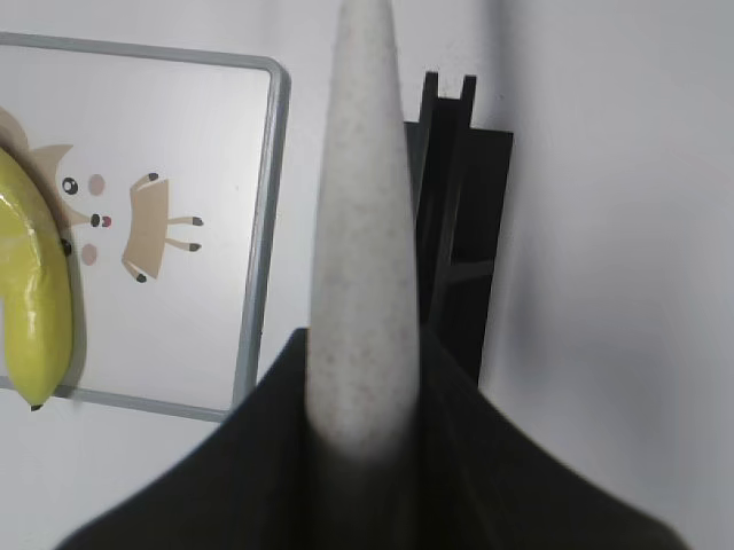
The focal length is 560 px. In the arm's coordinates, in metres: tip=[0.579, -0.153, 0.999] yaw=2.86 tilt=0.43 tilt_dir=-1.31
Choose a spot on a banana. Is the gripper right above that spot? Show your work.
Banana: pixel (34, 275)
Where the gripper would land: (363, 372)
Error right in the picture: about -0.226 m
Error up in the picture: about 0.001 m
Picture right, in the arm's axes = (cos(yaw), sin(yaw)) = (cos(2.86), sin(2.86)) = (-0.961, 0.278)
Picture up, in the arm's axes = (-sin(yaw), cos(yaw)) = (-0.278, -0.961)
Move = error right * picture right + error up * picture up = -0.226 * (-0.961, 0.278) + 0.001 * (-0.278, -0.961) = (0.217, -0.064) m
Goal = tip + move = (0.579, -0.153) + (0.217, -0.064) = (0.796, -0.217) m
Length of the move = sqrt(0.217^2 + (-0.064)^2) = 0.226 m
Lined up (within 0.02 m)? 0.226 >= 0.02, so no
